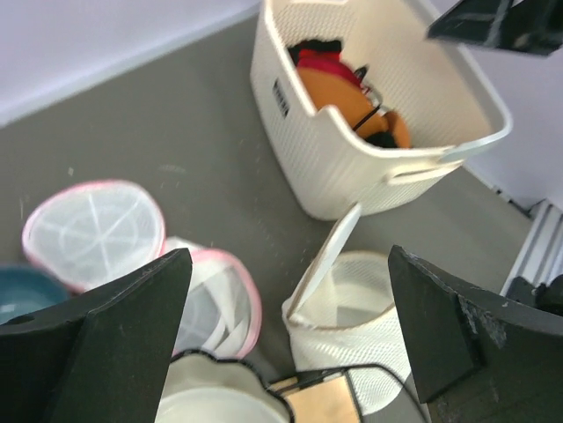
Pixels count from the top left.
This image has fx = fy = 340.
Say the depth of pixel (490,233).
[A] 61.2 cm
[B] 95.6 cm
A
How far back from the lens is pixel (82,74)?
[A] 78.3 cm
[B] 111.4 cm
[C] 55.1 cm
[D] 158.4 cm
C
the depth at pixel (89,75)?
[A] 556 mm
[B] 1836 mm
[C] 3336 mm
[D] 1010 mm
A
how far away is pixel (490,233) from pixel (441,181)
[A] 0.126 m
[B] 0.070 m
A
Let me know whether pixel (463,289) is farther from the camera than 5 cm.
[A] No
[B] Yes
B
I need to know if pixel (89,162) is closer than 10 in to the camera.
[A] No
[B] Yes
A
